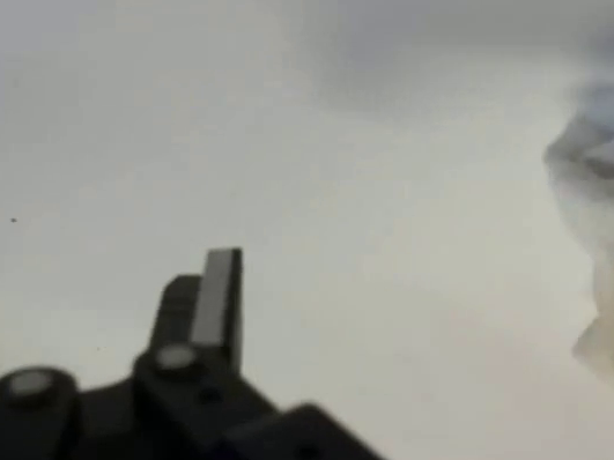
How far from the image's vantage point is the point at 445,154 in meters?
0.192

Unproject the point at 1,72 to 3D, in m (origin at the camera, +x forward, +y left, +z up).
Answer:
(0.245, 0.090, 0.046)

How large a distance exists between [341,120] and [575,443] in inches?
4.60

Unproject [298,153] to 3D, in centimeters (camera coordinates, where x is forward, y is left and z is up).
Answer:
(21.3, 0.2, 1.9)

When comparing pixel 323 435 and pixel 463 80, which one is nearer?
pixel 323 435

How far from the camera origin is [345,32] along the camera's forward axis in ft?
0.594

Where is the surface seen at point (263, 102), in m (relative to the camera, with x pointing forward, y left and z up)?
(0.207, 0.011, 0.031)

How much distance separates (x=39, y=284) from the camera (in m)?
0.326

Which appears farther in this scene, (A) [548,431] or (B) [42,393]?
(A) [548,431]

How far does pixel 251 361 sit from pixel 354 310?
0.197ft

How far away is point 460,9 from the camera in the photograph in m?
0.165

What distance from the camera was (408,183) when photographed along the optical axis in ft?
0.666

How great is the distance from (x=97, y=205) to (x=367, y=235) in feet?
0.316

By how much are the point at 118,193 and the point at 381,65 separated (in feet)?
0.360

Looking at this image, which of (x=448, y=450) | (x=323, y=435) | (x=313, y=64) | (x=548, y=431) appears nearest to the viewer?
(x=323, y=435)

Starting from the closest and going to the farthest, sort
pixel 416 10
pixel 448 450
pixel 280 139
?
pixel 416 10 < pixel 280 139 < pixel 448 450

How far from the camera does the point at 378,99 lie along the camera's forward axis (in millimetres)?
190

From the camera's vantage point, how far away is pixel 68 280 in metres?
0.313

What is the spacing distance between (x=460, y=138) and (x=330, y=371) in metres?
0.113

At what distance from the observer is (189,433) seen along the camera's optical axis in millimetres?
105

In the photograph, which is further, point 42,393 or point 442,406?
point 442,406

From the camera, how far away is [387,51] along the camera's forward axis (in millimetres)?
179

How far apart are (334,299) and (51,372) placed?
0.143 metres
